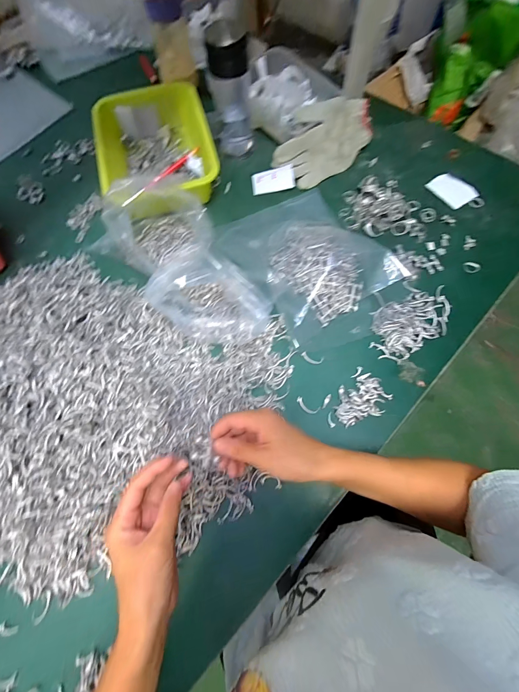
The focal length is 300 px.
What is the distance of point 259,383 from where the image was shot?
43.5 centimetres

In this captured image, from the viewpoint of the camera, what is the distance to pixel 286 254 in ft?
1.660

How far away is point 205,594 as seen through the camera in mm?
348

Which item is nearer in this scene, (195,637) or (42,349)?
(195,637)

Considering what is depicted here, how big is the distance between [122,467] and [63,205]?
49.9cm

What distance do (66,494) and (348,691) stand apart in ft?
1.139

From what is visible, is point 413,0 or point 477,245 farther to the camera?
point 413,0

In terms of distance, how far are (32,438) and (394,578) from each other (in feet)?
1.362

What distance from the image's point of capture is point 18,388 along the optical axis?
1.279 feet

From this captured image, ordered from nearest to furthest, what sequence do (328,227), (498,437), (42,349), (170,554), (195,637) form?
(170,554), (195,637), (42,349), (328,227), (498,437)

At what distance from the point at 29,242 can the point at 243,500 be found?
0.572 metres

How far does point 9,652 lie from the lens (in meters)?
0.342

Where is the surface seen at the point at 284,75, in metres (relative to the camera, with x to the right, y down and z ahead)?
(0.052, -0.552, 0.617)

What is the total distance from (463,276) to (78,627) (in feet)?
2.297

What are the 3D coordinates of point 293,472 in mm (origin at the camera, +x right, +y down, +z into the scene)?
(32, 119, 283)

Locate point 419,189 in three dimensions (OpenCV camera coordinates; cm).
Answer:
(29.6, -29.0, 55.9)

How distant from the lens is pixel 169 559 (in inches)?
10.07

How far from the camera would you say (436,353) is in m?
0.445

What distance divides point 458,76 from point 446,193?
1012 millimetres

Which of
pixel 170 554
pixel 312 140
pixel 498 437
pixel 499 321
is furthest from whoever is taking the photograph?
pixel 499 321

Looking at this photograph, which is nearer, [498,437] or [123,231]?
[123,231]

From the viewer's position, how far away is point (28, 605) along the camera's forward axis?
13.99 inches

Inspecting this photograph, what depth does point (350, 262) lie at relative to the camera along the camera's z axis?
18.95 inches
